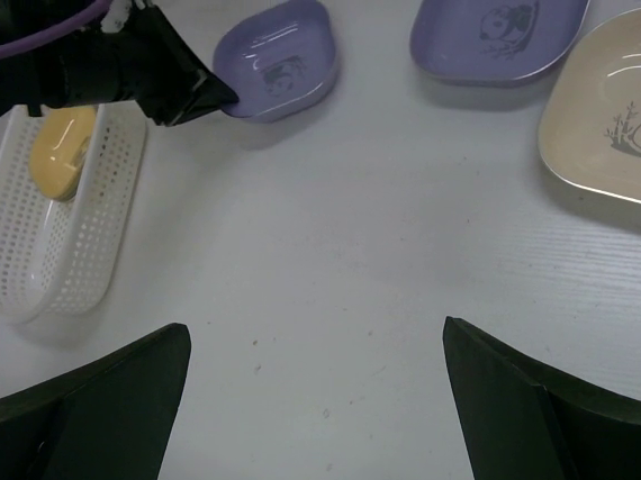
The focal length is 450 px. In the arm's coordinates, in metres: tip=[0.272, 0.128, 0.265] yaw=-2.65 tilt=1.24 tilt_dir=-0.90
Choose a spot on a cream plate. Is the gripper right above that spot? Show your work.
Cream plate: at (615, 118)
Spot straight below the gripper: (472, 381)
Error right in the image ≈ 0.133 m
Error up in the image ≈ 0.189 m
Image right, in the arm's axes = (cos(yaw), sin(yaw)) = (cos(-2.65), sin(-2.65)) = (-0.882, -0.472)
Image up, in the arm's axes = (-sin(yaw), cos(yaw)) = (0.472, -0.882)
Move = error right × image right + error up × image up = 0.133 × (-0.882, -0.472) + 0.189 × (0.472, -0.882) = (-0.028, -0.229) m
Goal = tip + move = (0.272, 0.128) + (-0.028, -0.229) = (0.244, -0.101) m
Length of the move = √((-0.028)² + (-0.229)²) = 0.231 m
Lined up (within 0.02 m)? 0.231 ≥ 0.02, so no
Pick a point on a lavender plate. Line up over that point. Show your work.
Lavender plate: at (468, 42)
Spot straight below the gripper: (472, 381)
Error right in the image ≈ 0.036 m
Error up in the image ≈ 0.304 m
Image right, in the arm's axes = (cos(yaw), sin(yaw)) = (cos(-2.65), sin(-2.65)) = (-0.882, -0.472)
Image up, in the arm's axes = (-sin(yaw), cos(yaw)) = (0.472, -0.882)
Move = error right × image right + error up × image up = 0.036 × (-0.882, -0.472) + 0.304 × (0.472, -0.882) = (0.112, -0.285) m
Goal = tip + move = (0.272, 0.128) + (0.112, -0.285) = (0.384, -0.157) m
Length of the move = √(0.112² + (-0.285)²) = 0.306 m
Lined up already (within 0.02 m)? 0.306 ≥ 0.02, so no
